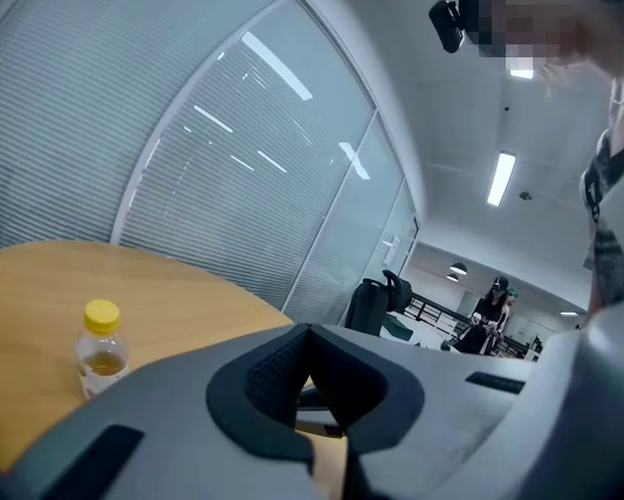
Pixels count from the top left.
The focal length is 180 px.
1. From the camera's point of view, is point (x=176, y=170) or point (x=192, y=338) farther away?
point (x=176, y=170)
2. Camera-wise, point (x=460, y=279) or point (x=457, y=128), which is closer?
point (x=457, y=128)
3. distance camera point (x=226, y=183)
(Unit: inches) Digits only.
30.0
4. Give me the depth of point (x=190, y=279). (Unit: inches) Digits only.
24.0
5. Say how far point (x=190, y=279) is from point (x=457, y=128). (Unit: inches) Digits only.
139.1
